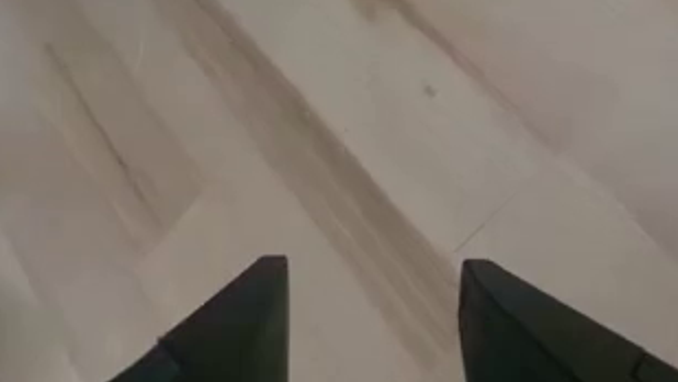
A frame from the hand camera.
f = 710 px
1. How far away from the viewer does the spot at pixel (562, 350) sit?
The camera is 0.076 meters from the spot at pixel (562, 350).
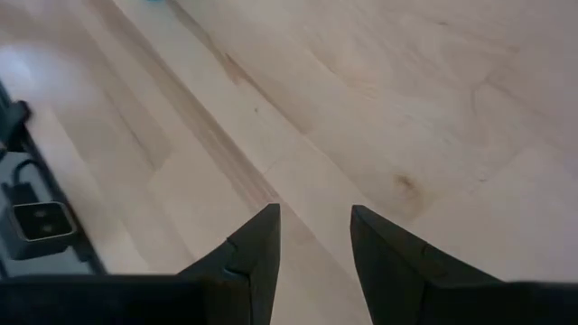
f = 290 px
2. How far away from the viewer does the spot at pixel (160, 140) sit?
The camera is 0.269 meters from the spot at pixel (160, 140).
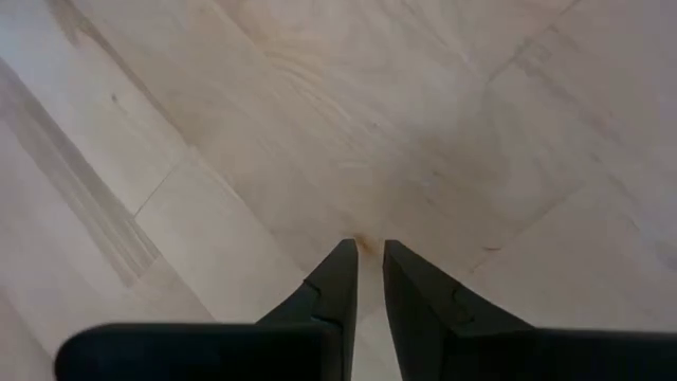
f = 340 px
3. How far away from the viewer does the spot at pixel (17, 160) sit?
The camera is 0.167 meters from the spot at pixel (17, 160).
